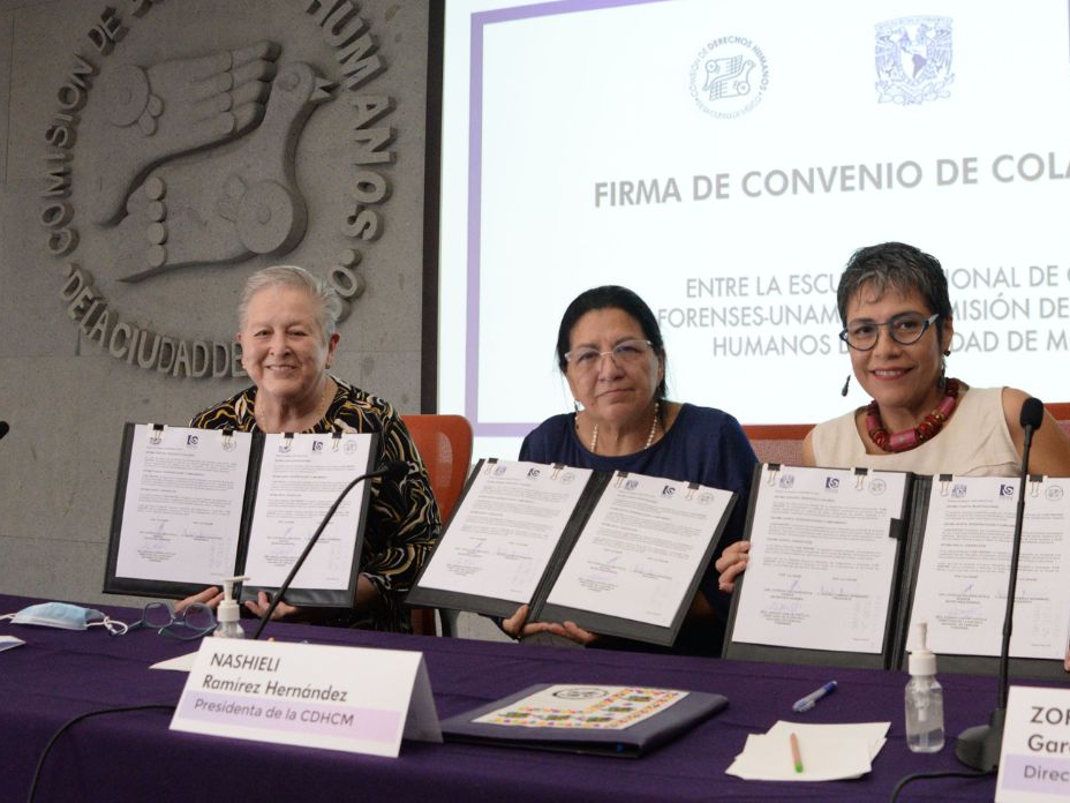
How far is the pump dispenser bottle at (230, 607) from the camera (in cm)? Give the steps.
Edge pixels: (233, 576), (229, 638)
True size across the line of sight ~ 9.3 cm
Apparent size = sqrt((233 - 229)**2 + (638 - 576)**2) = 62 px
Focal length ~ 1160 px
Distance from the camera = focal length * true size / apparent size = 1160 * 9.3 / 62 = 174.0 cm
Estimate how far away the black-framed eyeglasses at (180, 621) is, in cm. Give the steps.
Edge pixels: (137, 621), (217, 625)
True size across the line of sight ~ 14.3 cm
Apparent size = sqrt((217 - 137)**2 + (625 - 621)**2) = 80 px
Distance from the camera = focal length * true size / apparent size = 1160 * 14.3 / 80 = 207.3 cm
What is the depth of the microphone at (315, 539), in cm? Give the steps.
Edge pixels: (406, 462), (252, 635)
True size across the line of sight ~ 36.5 cm
Apparent size = sqrt((406 - 252)**2 + (635 - 462)**2) = 232 px
Distance from the camera = focal length * true size / apparent size = 1160 * 36.5 / 232 = 182.5 cm
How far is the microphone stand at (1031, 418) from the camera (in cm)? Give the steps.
Edge pixels: (1031, 396), (975, 771)
True size across the line of sight ~ 40.1 cm
Apparent size = sqrt((1031 - 975)**2 + (771 - 396)**2) = 379 px
Distance from the camera = focal length * true size / apparent size = 1160 * 40.1 / 379 = 122.7 cm
